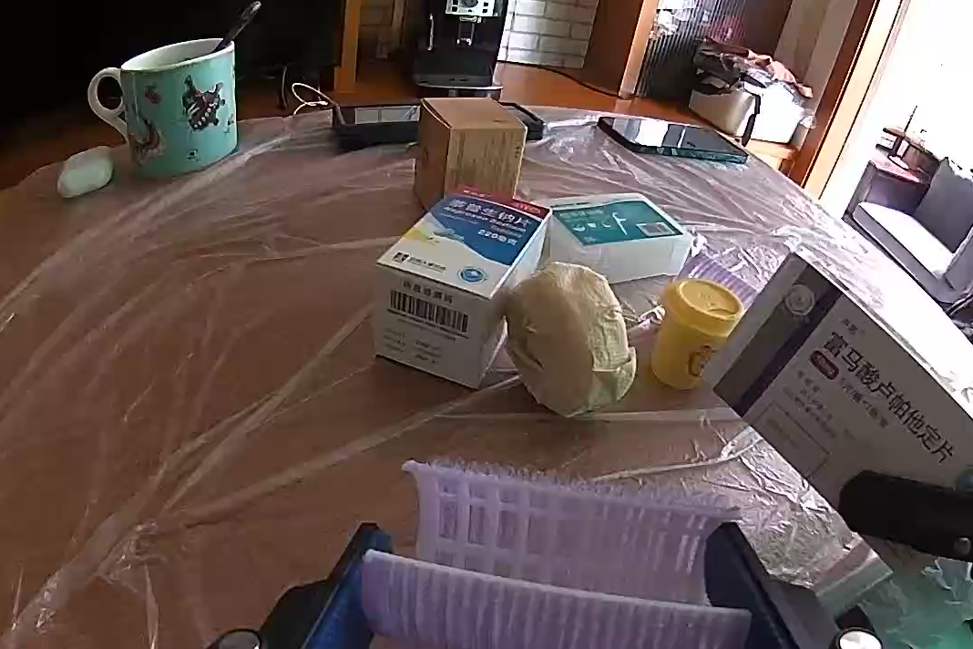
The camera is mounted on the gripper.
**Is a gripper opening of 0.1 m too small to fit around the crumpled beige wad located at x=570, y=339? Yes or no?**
no

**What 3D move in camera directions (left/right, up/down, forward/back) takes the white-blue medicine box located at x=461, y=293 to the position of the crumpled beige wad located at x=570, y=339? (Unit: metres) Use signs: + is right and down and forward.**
(0.037, 0.016, -0.001)

